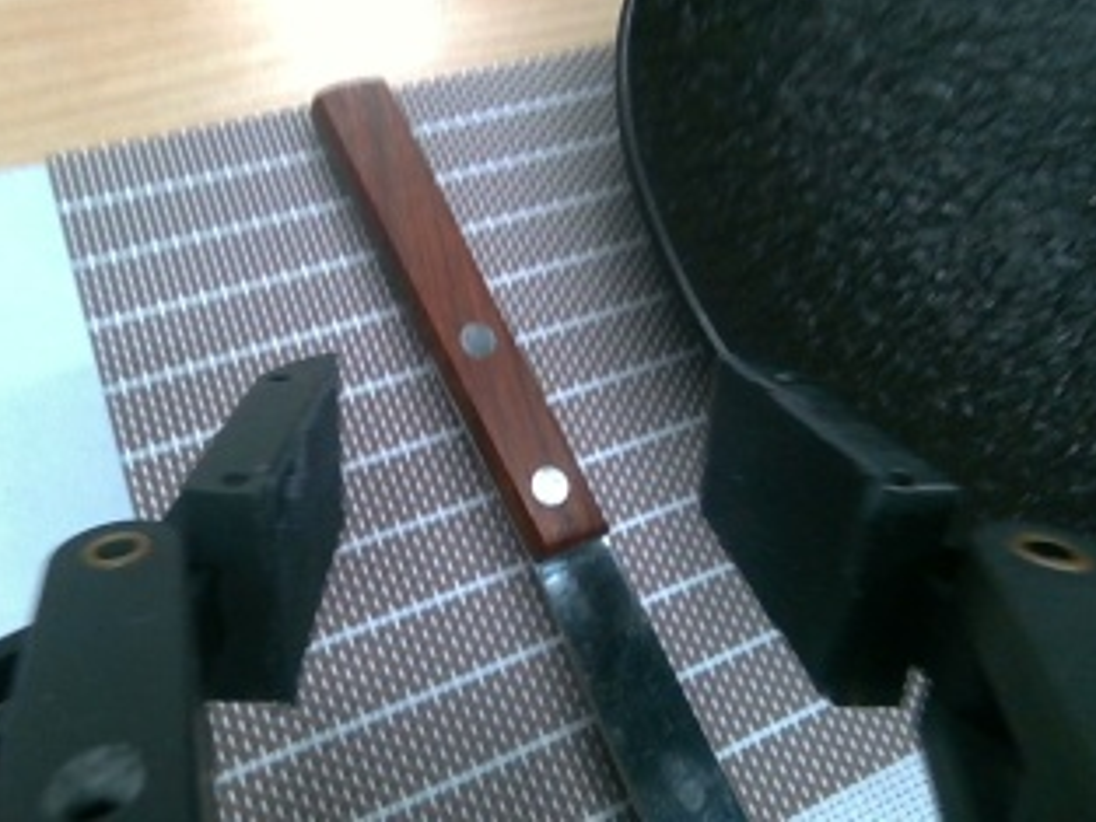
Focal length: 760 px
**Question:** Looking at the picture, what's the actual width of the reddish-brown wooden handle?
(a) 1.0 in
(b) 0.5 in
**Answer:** b

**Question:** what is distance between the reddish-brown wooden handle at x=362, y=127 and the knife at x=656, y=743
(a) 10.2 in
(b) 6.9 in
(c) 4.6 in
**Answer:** c

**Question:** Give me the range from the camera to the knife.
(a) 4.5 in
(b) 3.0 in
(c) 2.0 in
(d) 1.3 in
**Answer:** a

